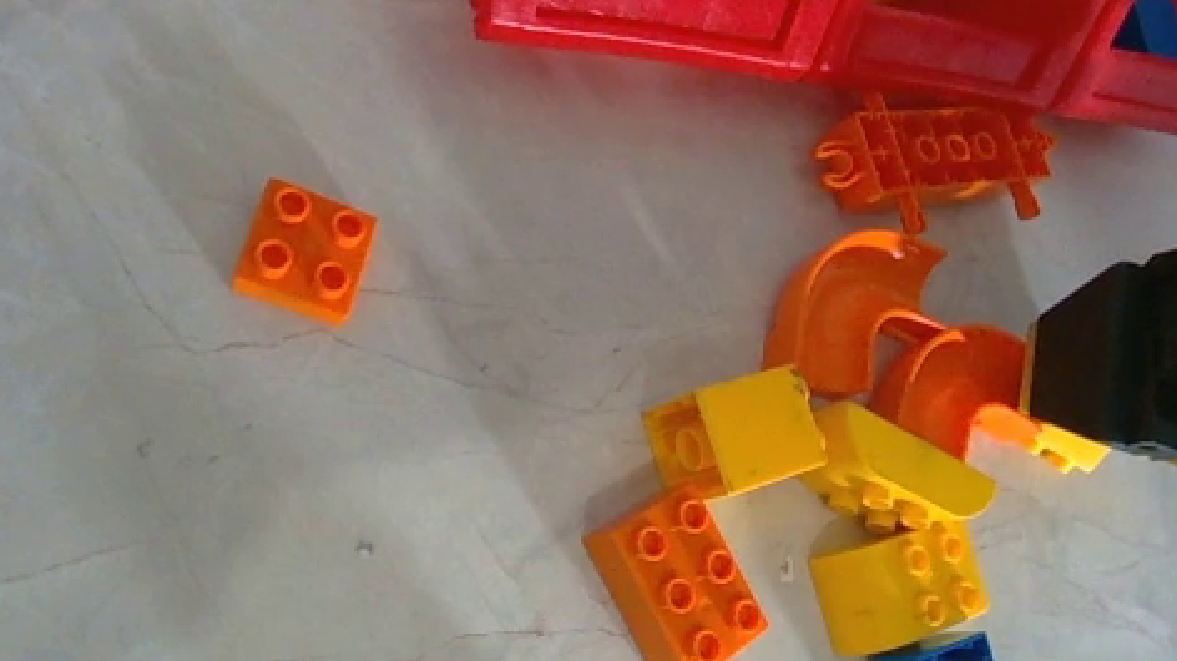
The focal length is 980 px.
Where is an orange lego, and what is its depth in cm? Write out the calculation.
Position in the image: (302, 263)
Edges: (250, 233), (361, 271)
Size in pixels = sqrt((361 - 250)^2 + (271 - 233)^2) = 117 px
Real size: about 3.0 cm
Depth = focal length * real size / size in pixels = 980 * 3.0 / 117 = 25.1 cm
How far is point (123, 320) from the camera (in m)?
0.246
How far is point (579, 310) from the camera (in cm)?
30.5
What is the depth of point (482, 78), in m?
0.312
